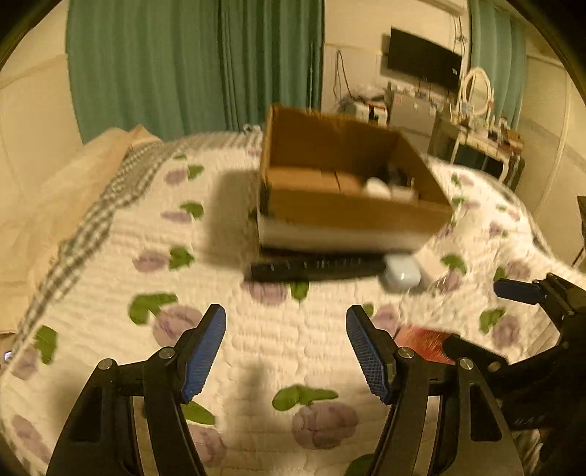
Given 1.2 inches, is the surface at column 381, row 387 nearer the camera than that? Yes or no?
No.
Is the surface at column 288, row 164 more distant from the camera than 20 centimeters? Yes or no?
Yes.
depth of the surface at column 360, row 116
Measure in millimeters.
The depth of the surface at column 360, row 116 is 1371 millimeters.
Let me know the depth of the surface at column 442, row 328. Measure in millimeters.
The distance between the lens and the surface at column 442, row 328 is 197 millimeters.
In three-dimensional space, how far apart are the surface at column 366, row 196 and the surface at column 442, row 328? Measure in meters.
The actual distance between the surface at column 366, row 196 and the surface at column 442, row 328 is close to 0.172 meters.
